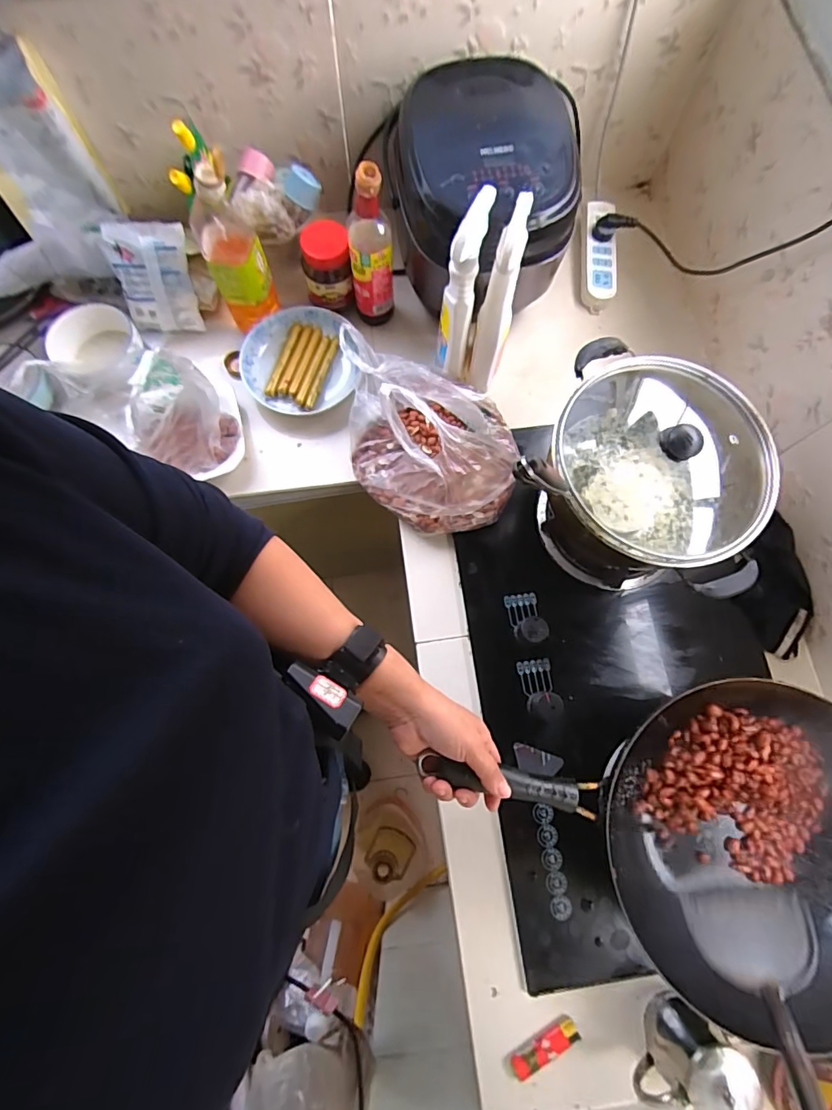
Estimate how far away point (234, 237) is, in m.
0.662
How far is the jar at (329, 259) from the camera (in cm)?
76.5
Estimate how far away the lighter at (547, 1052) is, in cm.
57.4
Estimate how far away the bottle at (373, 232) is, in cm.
71.5
